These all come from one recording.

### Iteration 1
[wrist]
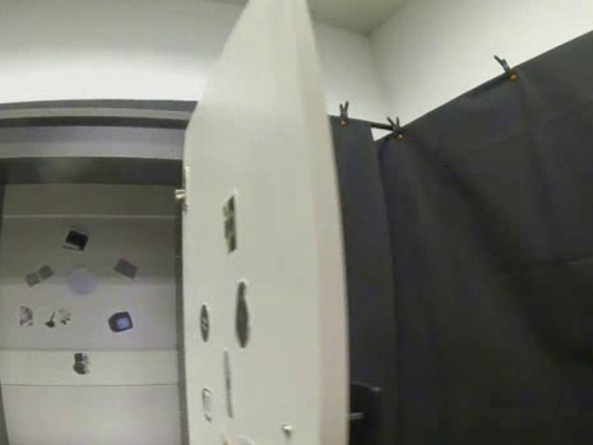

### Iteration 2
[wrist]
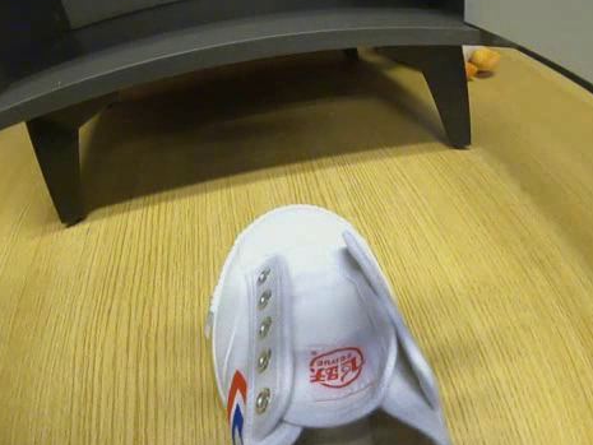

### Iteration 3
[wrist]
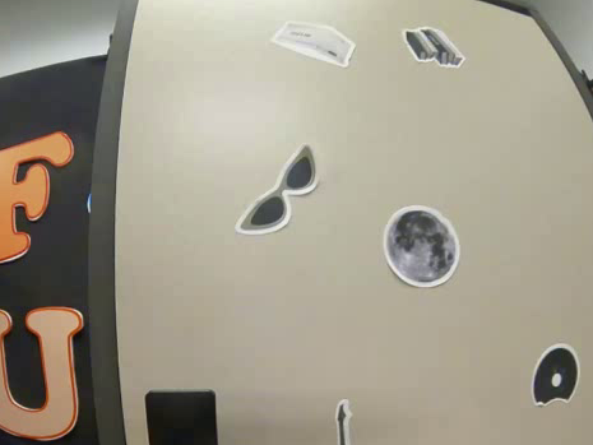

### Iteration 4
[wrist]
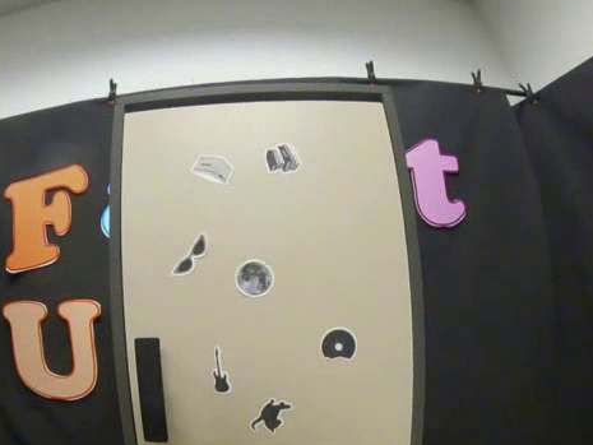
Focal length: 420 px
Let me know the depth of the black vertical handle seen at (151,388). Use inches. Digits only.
16.8
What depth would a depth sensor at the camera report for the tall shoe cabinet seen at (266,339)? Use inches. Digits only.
18.5
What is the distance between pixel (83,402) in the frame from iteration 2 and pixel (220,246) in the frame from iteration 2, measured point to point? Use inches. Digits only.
5.4
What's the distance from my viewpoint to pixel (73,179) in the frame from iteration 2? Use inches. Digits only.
11.2
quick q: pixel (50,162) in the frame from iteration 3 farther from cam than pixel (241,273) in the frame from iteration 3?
yep
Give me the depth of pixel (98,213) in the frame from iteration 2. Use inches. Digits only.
11.8
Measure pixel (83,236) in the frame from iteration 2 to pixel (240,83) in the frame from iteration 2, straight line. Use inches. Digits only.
10.8
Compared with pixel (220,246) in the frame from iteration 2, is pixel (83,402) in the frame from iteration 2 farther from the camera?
nope
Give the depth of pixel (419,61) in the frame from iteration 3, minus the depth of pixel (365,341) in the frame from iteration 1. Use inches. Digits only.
-38.0
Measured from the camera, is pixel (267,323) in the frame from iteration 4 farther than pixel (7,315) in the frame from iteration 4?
nope
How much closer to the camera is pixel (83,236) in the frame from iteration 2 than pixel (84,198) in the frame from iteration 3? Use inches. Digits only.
17.2
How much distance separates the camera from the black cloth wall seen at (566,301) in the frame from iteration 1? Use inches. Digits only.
32.2
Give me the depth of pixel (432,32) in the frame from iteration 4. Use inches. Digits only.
68.3
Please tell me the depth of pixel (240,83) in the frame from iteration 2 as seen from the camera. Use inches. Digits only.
17.9
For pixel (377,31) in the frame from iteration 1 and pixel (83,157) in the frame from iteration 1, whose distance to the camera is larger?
pixel (377,31) in the frame from iteration 1
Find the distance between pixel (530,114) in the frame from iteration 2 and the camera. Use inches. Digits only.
15.6
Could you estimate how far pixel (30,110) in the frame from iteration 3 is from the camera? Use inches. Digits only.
30.9
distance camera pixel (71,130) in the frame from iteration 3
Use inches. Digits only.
30.4
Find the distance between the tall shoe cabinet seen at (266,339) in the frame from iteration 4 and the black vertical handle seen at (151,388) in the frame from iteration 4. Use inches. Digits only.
6.0
